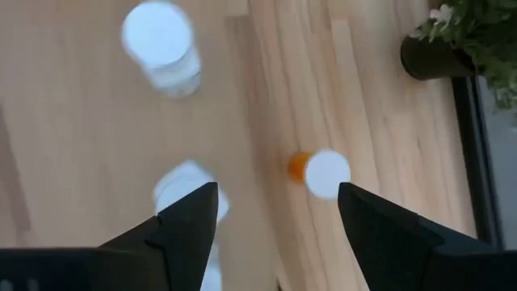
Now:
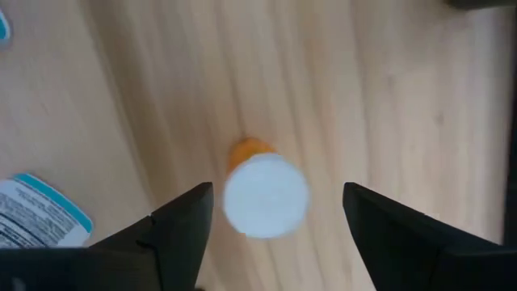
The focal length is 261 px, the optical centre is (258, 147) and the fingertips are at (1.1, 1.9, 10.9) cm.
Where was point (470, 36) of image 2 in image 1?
[429, 95]
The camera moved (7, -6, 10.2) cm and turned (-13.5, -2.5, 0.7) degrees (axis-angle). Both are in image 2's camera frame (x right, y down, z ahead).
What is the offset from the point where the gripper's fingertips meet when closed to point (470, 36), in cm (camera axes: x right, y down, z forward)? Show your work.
In image 1: (429, 95)
Lens distortion: small, but the parallax is too slight for a reliable depth
Estimated depth ≈ 20.3 cm
Right of the camera ≈ 16.8 cm
Down from the camera ≈ -8.7 cm
Offset = (right, down, depth) − fingertips = (16.8, -8.7, 20.3) − (1.1, 1.9, 10.9) = (15.7, -10.6, 9.4) cm
Between the fingers? no
